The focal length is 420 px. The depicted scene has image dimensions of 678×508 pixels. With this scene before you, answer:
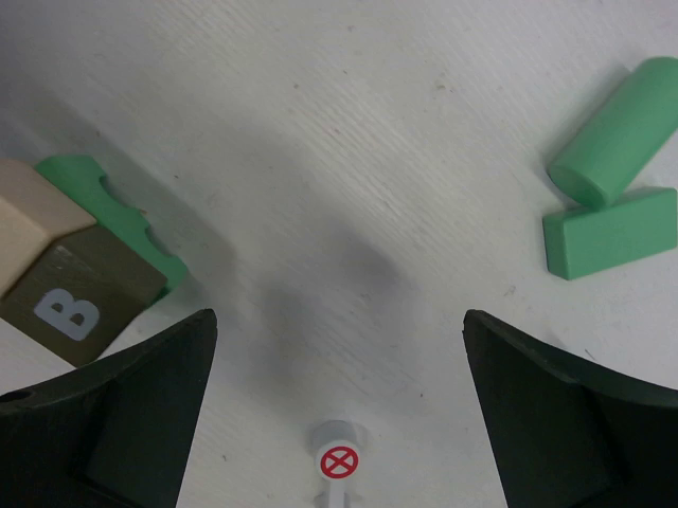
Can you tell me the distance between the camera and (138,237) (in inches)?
6.02

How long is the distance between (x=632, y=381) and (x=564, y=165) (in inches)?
4.58

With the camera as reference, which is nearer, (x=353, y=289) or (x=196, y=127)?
(x=196, y=127)

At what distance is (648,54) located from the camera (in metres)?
0.185

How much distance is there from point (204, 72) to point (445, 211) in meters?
0.115

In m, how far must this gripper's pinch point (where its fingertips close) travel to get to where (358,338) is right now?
0.050

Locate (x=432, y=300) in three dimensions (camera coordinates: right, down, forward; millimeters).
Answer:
(40, 19, 197)

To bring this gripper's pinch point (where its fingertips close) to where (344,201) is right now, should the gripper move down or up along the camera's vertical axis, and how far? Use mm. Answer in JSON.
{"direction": "up", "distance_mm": 43}

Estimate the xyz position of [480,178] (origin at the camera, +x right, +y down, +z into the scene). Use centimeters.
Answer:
(6.0, -3.7, 18.7)

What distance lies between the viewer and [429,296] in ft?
0.643

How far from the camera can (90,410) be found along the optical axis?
74 mm

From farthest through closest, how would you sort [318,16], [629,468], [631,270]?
[631,270]
[318,16]
[629,468]

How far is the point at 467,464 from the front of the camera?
221 millimetres

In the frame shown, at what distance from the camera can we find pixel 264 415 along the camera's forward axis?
197 mm

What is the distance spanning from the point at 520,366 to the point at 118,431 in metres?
0.091

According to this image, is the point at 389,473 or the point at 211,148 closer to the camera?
the point at 211,148

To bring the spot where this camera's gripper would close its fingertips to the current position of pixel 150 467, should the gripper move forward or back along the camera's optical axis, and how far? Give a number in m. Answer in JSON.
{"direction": "back", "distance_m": 0.052}

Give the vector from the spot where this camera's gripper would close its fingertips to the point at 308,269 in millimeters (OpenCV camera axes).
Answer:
(-16, -14, 35)

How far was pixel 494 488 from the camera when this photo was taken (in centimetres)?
22.7

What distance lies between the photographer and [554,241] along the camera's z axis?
0.191 metres

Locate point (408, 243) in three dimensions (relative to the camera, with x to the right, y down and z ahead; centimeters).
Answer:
(2.7, -0.8, 18.9)

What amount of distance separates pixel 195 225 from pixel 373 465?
0.147 meters

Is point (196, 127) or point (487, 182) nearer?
point (196, 127)

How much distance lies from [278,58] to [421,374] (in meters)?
0.155

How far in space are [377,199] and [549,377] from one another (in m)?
0.111

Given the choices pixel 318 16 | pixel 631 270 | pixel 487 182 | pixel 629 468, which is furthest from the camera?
pixel 631 270

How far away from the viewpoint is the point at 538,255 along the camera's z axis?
19.9 cm
